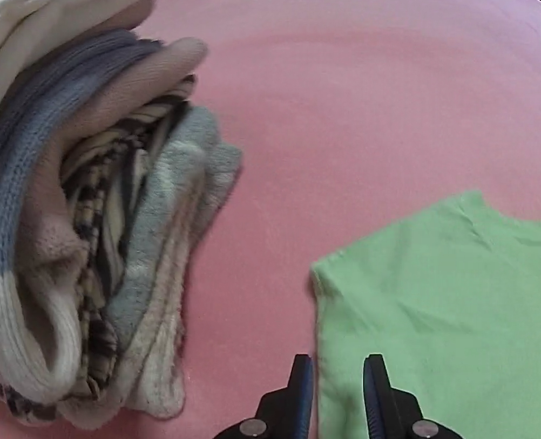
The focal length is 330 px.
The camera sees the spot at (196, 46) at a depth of 18.1 cm.
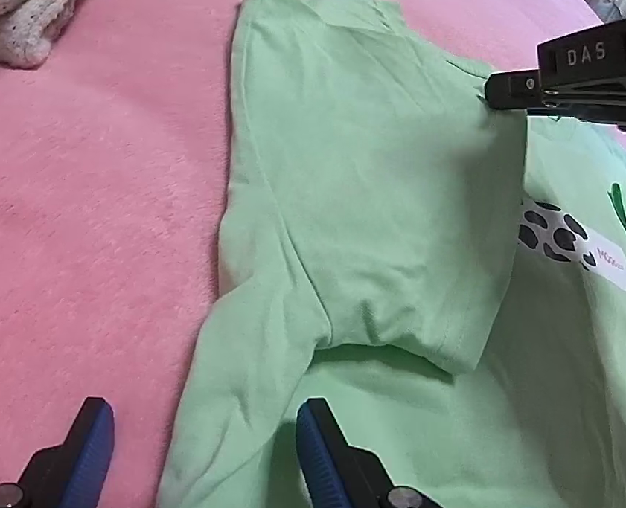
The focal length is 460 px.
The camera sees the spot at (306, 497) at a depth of 11.5 cm.
